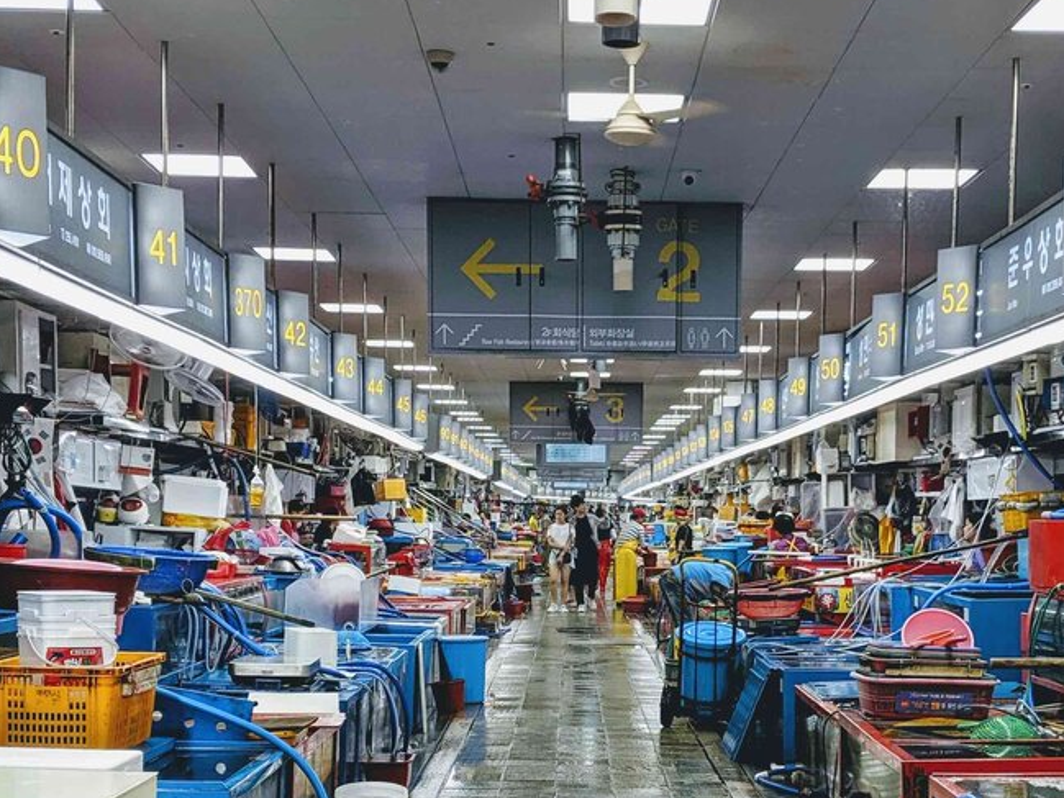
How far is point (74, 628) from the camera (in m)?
4.125
